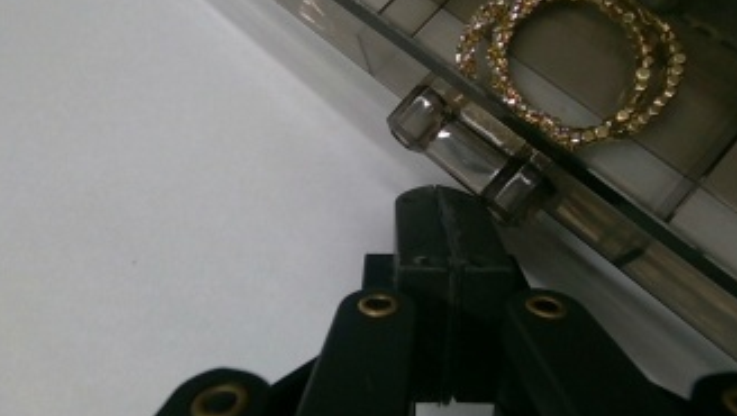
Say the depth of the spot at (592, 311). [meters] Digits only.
0.102

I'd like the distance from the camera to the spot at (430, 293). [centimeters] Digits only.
7.2

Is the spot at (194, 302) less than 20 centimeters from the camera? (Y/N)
Y

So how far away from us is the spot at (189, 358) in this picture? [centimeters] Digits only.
11.7

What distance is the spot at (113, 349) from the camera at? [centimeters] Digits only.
12.1

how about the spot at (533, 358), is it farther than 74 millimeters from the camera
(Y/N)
N

